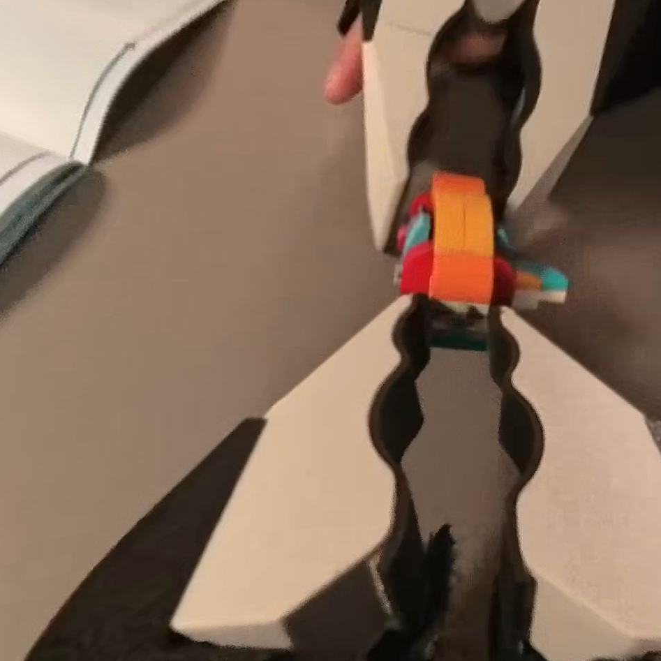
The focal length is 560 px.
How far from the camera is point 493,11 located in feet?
0.667

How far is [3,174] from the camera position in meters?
0.189

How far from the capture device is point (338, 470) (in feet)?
0.281

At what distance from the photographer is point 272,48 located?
25.8 cm

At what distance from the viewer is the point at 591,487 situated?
0.243 feet

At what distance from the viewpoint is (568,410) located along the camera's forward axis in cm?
9.0

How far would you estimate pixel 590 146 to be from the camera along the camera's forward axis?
25.7 centimetres

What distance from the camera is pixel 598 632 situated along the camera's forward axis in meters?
0.057

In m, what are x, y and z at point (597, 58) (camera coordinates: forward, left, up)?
(0.177, -0.089, 0.090)

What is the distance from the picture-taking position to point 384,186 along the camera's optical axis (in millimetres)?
191

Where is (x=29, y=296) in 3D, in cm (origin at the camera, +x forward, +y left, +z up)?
(18.2, 8.0, 0.8)
